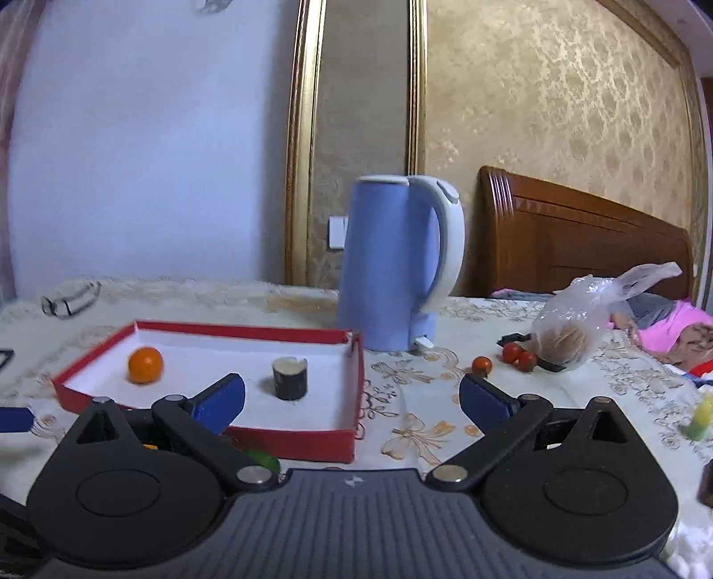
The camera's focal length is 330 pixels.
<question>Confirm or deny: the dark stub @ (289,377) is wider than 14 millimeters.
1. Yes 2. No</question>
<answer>1</answer>
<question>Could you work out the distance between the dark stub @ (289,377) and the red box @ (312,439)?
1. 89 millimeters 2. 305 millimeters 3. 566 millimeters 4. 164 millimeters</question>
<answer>1</answer>
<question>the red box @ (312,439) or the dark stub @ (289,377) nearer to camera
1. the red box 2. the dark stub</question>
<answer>1</answer>
